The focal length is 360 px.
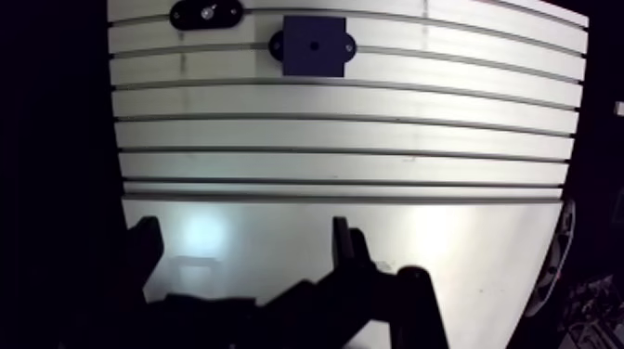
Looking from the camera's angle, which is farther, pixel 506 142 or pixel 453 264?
pixel 453 264

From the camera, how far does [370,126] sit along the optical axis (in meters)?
0.510

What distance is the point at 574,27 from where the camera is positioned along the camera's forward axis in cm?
44.5

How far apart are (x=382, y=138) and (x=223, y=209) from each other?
0.264 metres

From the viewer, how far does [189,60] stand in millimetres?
465

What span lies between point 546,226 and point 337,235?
2.026ft

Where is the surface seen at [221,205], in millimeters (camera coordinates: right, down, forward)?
(-134, 33, 539)

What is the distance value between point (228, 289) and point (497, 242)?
49.3 centimetres

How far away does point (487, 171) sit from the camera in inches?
21.26

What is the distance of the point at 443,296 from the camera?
0.624 metres

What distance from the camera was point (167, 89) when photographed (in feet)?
1.574

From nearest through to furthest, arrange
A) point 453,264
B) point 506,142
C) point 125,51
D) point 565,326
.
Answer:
point 125,51, point 506,142, point 453,264, point 565,326

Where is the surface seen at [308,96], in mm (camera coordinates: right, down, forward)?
(1, -123, 492)

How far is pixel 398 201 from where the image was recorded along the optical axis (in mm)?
553

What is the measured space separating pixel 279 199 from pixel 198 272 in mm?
201

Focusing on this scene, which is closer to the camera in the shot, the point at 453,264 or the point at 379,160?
the point at 379,160

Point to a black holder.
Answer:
[229,11]

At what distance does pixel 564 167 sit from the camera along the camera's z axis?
53.9 centimetres
